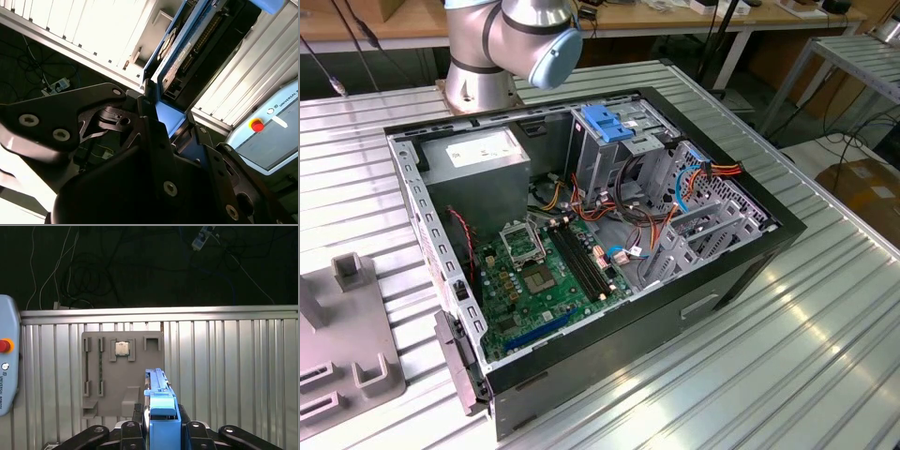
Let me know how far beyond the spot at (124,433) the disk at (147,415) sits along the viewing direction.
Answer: approx. 0.032 metres
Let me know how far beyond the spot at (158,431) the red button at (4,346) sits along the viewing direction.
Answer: approx. 0.305 metres
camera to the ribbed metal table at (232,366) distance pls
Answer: approx. 0.483 metres
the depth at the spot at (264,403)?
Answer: approx. 0.483 metres
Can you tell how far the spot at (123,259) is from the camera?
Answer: approx. 1.305 metres
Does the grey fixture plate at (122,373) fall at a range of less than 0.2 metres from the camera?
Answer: no
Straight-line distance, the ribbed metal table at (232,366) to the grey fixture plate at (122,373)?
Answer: approx. 0.289 metres
